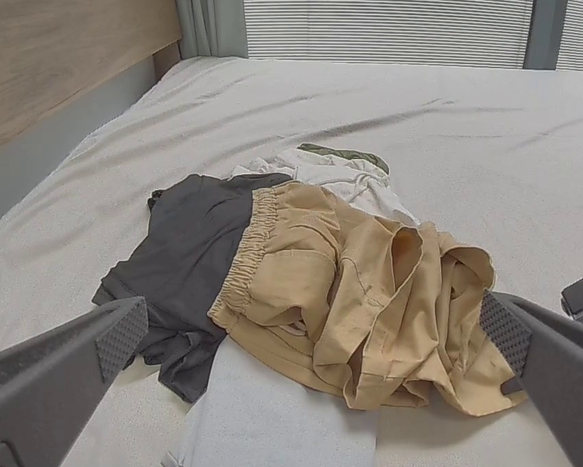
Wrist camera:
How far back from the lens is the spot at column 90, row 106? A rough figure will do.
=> 0.82 m
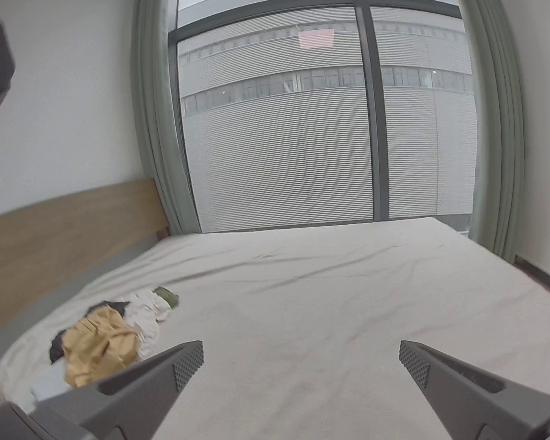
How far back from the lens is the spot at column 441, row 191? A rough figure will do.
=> 1.21 m
